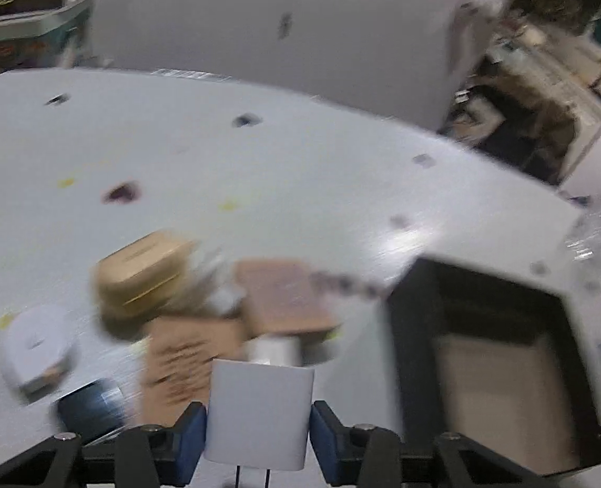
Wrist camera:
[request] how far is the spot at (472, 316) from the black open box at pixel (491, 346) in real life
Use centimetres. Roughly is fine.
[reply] ~4 cm
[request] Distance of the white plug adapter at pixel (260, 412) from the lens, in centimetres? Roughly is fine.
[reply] ~13 cm
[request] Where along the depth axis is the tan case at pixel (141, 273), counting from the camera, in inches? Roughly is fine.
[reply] ~10 in
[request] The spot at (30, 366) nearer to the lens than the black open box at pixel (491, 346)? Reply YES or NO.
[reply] YES
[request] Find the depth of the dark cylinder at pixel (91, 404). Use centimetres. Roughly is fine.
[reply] ~20 cm
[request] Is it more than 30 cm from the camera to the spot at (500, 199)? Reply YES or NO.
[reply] YES
